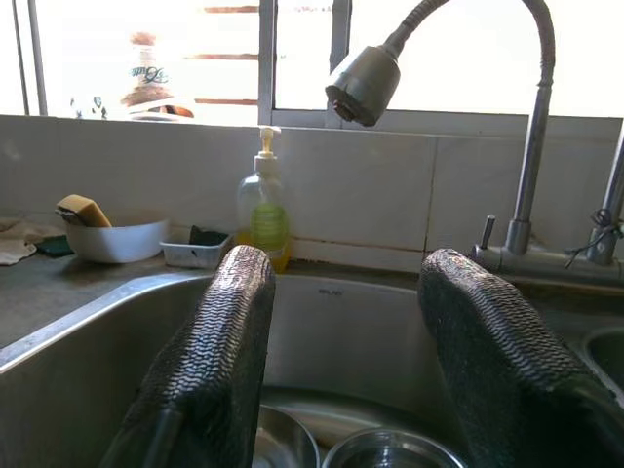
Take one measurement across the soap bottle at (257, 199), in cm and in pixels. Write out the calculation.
Actual span ≈ 6.3 cm
Edges: (237, 199), (283, 199)
Apparent span = 283 − 237 = 46 px
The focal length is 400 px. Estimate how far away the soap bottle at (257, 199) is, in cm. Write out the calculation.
Depth = focal length × actual span / apparent span = 400 × 6.3 / 46 = 54.8 cm
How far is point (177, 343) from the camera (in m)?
0.062
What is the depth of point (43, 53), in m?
0.736
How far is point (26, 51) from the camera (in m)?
0.718
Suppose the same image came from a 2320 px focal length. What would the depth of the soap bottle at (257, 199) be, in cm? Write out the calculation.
Depth = focal length × actual span / apparent span = 2320 × 6.3 / 46 = 317.7 cm
